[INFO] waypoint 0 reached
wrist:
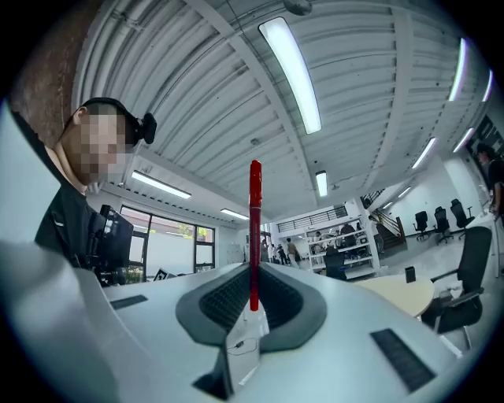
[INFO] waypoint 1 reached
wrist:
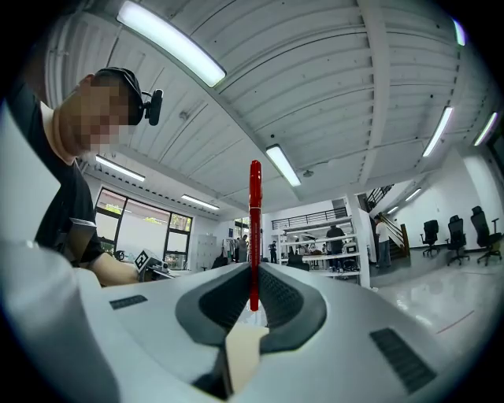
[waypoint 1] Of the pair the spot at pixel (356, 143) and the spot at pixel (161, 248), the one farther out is the spot at pixel (161, 248).
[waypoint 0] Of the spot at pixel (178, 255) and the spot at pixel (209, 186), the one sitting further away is the spot at pixel (178, 255).
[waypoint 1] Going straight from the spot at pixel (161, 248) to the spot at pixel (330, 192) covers 5.84 m.
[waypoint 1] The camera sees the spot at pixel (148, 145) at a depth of 1.63 m.
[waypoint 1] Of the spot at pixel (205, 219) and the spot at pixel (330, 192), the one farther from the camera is the spot at pixel (205, 219).
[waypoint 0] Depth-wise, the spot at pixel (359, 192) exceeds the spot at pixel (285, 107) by 2.21 m.
